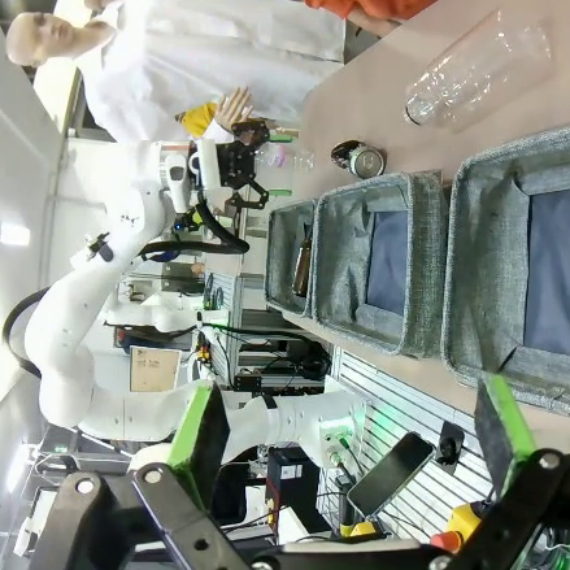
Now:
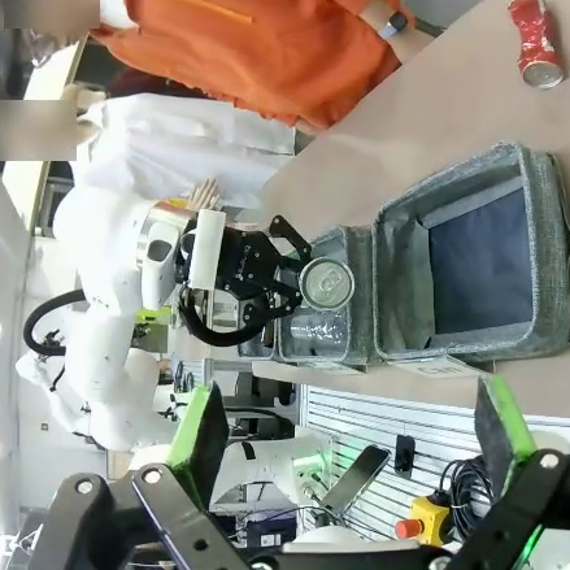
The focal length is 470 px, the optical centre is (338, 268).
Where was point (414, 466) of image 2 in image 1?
[460, 462]
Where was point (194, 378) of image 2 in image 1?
[223, 294]
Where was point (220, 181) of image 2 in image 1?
[253, 89]
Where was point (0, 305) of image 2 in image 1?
[29, 211]
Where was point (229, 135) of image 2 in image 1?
[266, 36]
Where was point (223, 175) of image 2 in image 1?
[258, 83]
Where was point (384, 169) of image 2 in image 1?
[465, 98]
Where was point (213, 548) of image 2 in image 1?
on the gripper
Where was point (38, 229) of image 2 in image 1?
[71, 130]
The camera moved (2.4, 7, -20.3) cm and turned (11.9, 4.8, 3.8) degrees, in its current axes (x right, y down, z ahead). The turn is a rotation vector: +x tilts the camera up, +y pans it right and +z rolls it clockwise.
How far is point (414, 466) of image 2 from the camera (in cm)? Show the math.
In image 1: (460, 462)
Lens distortion: too large to triangulate
Depth by eye: about 87.0 cm
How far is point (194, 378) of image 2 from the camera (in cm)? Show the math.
In image 1: (223, 294)
Lens distortion: too large to triangulate
Depth by eye: about 265.3 cm
